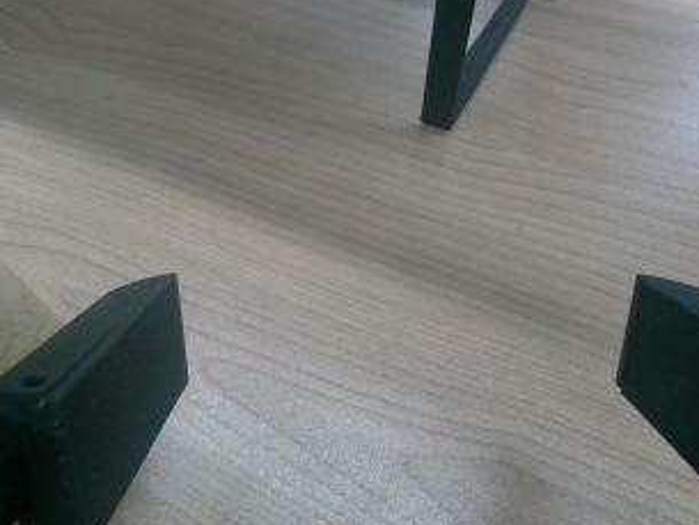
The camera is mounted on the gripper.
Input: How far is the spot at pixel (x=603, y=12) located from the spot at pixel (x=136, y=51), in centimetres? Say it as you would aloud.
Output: Twenty-three centimetres
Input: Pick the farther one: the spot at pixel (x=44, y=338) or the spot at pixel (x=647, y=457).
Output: The spot at pixel (x=647, y=457)
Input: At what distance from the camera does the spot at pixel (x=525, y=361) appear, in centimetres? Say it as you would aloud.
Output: Twelve centimetres
